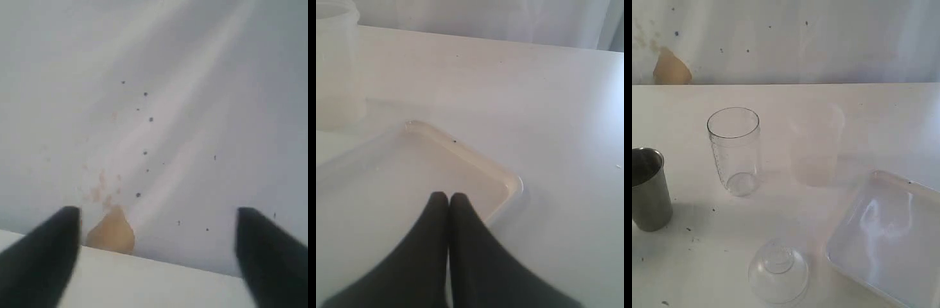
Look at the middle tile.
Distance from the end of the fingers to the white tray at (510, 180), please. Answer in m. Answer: 0.211
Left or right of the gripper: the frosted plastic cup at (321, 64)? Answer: left
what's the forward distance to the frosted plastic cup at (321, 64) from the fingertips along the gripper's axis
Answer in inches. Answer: 9.2
